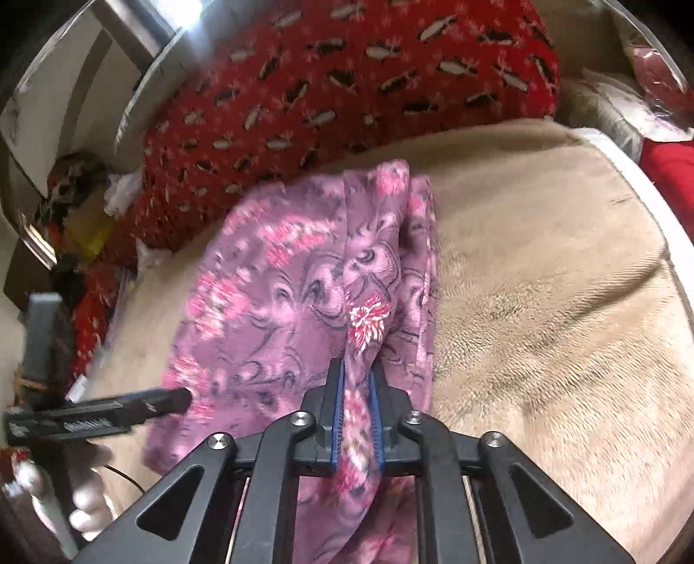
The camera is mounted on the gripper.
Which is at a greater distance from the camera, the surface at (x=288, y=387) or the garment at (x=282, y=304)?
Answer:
garment at (x=282, y=304)
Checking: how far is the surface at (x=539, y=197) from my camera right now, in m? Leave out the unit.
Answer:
0.143
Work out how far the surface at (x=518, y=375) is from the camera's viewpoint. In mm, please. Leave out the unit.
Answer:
103
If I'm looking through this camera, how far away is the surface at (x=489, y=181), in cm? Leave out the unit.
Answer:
17.4
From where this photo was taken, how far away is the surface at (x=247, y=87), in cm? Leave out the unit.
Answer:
27.1
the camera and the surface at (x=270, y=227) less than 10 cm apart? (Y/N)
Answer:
N
